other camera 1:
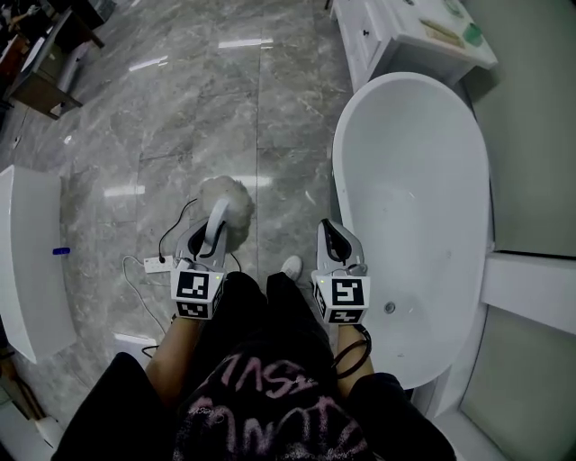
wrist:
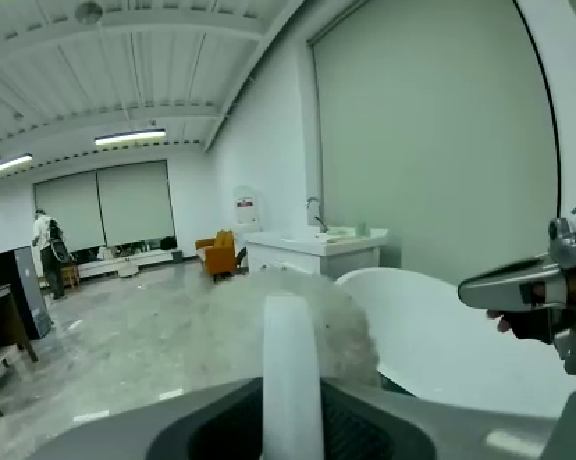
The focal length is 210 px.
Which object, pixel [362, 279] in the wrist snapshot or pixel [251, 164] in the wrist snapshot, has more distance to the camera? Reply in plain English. Comparing pixel [362, 279] in the wrist snapshot with pixel [251, 164] in the wrist snapshot, the object at greater depth is pixel [251, 164] in the wrist snapshot.
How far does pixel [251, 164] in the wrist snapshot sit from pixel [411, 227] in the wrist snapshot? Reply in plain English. Measured in 3D, the distance from pixel [411, 227] in the wrist snapshot to pixel [251, 164] in the wrist snapshot is 2.0 m.
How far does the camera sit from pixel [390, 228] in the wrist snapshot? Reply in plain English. Pixel [390, 228] in the wrist snapshot has a depth from the camera of 1.2 m.
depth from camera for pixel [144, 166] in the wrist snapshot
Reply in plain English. Relative to the camera, pixel [144, 166] in the wrist snapshot sits at a depth of 3.9 m.
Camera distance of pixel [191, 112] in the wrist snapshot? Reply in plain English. Pixel [191, 112] in the wrist snapshot has a depth from the camera of 2.9 m.
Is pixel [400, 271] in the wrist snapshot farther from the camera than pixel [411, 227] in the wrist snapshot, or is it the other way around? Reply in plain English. Of pixel [400, 271] in the wrist snapshot and pixel [411, 227] in the wrist snapshot, the one with the larger depth is pixel [411, 227] in the wrist snapshot.
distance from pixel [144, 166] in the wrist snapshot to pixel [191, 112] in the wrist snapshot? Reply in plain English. The distance from pixel [144, 166] in the wrist snapshot to pixel [191, 112] in the wrist snapshot is 1.9 m.
